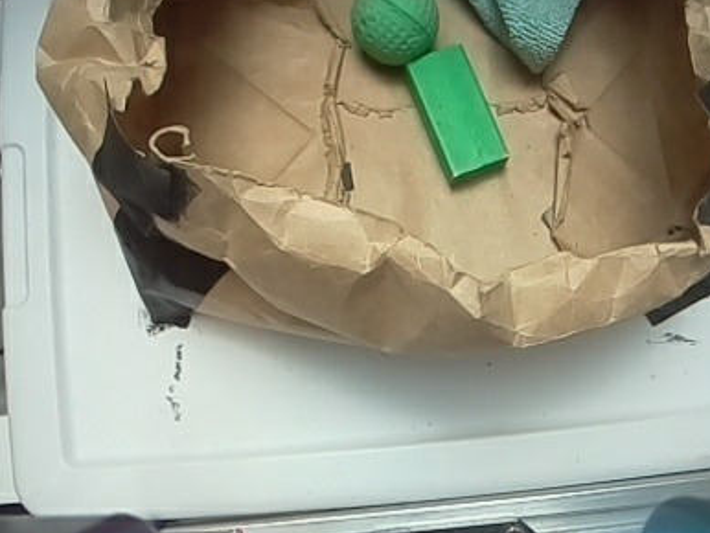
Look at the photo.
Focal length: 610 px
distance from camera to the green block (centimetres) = 30.2
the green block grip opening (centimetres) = 3.4
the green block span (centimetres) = 6.8
